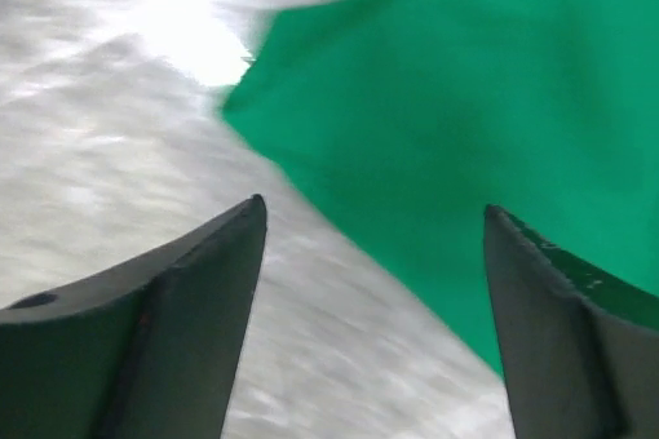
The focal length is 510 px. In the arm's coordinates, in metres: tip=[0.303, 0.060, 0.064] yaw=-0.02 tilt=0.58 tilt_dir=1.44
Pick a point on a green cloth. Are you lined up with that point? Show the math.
Green cloth: at (589, 69)
Spot straight below the gripper: (369, 152)
Error right in the image ~ 0.086 m
Error up in the image ~ 0.034 m
Image right, in the arm's axes = (cos(yaw), sin(yaw)) = (cos(-0.02), sin(-0.02)) = (1.000, -0.020)
Image up, in the arm's axes = (-sin(yaw), cos(yaw)) = (0.020, 1.000)
Move = error right * image right + error up * image up = 0.086 * (1.000, -0.020) + 0.034 * (0.020, 1.000) = (0.087, 0.032) m
Target = tip + move = (0.303, 0.060) + (0.087, 0.032) = (0.390, 0.092) m
Length of the move = sqrt(0.087**2 + 0.032**2) = 0.093 m
Lined up (within 0.02 m)? 0.093 >= 0.02, so no
